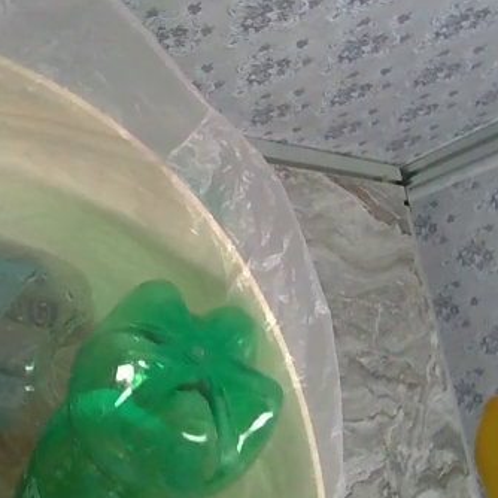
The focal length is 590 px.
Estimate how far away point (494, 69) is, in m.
0.602
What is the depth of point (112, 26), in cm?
16.7
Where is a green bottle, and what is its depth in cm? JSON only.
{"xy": [152, 434], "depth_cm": 15.6}
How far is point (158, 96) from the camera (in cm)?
17.4
